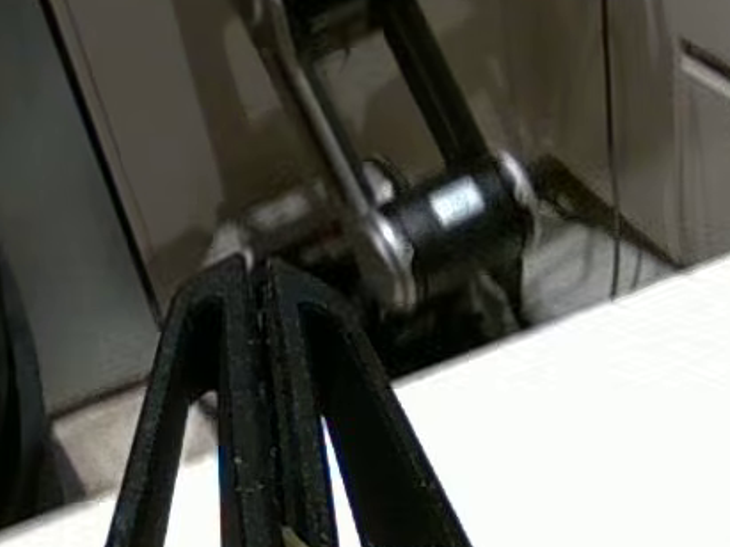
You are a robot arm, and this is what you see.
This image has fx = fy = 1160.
Say the depth of pixel (588, 341). [feet]
=> The camera sees pixel (588, 341) at a depth of 1.7 feet.
the depth at pixel (340, 34)? [feet]
=> Looking through the camera, pixel (340, 34) is about 4.3 feet away.
I wonder if pixel (594, 171) is further away from the camera than pixel (402, 254). (Y/N)
=> Y
Depth to pixel (491, 306), please. [feet]
=> From the viewpoint of this photo, pixel (491, 306) is 4.7 feet away.
distance from pixel (61, 299) to pixel (631, 233)? [feet]
=> The real-world distance between pixel (61, 299) and pixel (631, 233) is approximately 2.8 feet.
What's the distance to pixel (631, 233) from the camera position? [feet]
=> Pixel (631, 233) lies at roughly 5.8 feet from the camera.
What's the as-the-crow-flies distance from pixel (402, 254) to pixel (588, 341)? [feet]
=> From pixel (402, 254) to pixel (588, 341) it is 2.4 feet.
